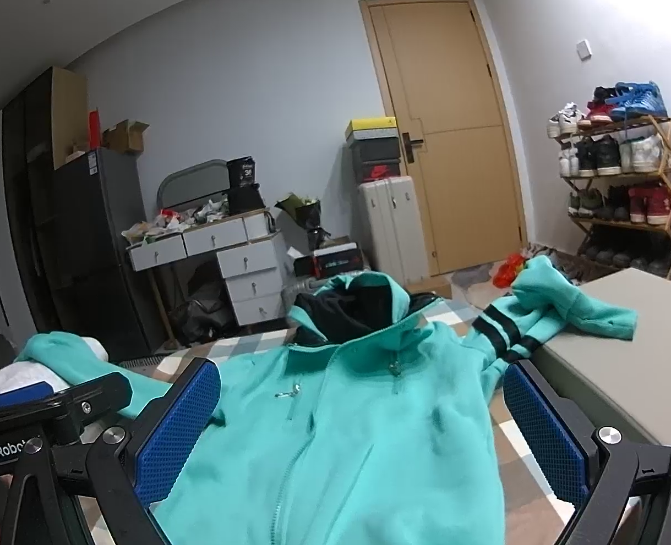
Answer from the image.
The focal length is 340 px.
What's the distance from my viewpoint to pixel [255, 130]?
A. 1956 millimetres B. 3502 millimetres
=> A. 1956 millimetres
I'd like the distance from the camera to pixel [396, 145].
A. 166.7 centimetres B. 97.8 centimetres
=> A. 166.7 centimetres
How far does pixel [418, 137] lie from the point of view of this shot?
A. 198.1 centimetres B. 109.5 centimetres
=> A. 198.1 centimetres
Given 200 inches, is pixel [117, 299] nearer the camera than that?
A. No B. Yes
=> B. Yes
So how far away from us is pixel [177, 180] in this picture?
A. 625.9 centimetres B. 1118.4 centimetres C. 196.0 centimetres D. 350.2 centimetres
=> C. 196.0 centimetres
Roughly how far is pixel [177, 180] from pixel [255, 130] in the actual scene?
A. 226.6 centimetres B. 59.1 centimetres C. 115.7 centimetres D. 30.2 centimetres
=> B. 59.1 centimetres
